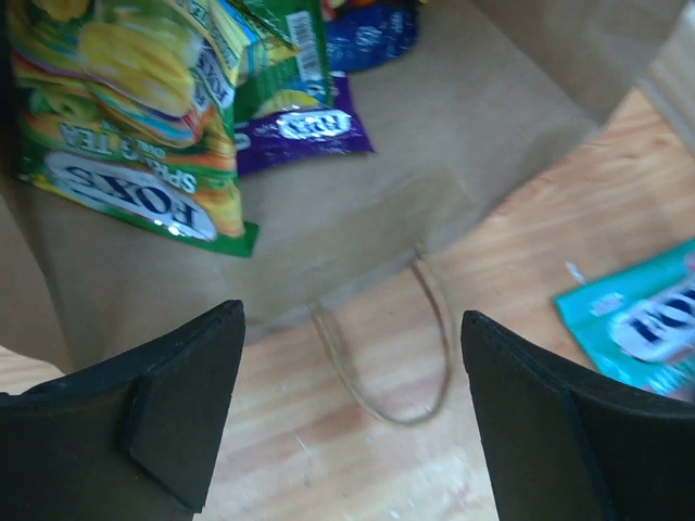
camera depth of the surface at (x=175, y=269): 9.5 in
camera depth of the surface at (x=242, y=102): 9.6 in
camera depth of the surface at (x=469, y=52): 10.8 in
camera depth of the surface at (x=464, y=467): 9.4 in
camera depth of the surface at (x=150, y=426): 3.3 in
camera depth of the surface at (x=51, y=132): 8.3 in
